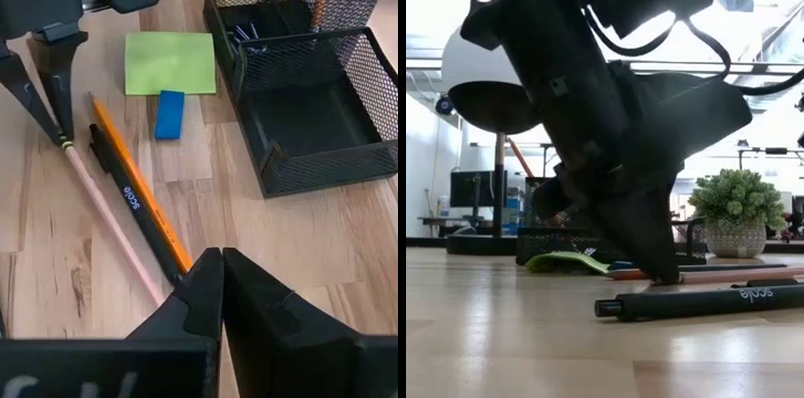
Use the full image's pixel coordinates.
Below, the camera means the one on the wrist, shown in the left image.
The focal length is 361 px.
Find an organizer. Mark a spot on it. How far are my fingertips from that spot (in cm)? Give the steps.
Where the fingertips would meet: pixel (226, 262), depth ≈ 10.9 cm
Organizer: pixel (323, 93), depth ≈ 30.6 cm
Forward = object depth - fingertip depth = 30.6 - 10.9 = 19.7 cm
Right of the fingertips ≈ 10.2 cm
Down from the fingertips ≈ -11.0 cm
Distance = √(forward² + right² + down²) = √(19.7² + 10.2² + (-11.0)²) = 24.8 cm
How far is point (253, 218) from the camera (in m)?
0.251
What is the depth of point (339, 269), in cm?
23.7
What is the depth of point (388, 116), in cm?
26.2
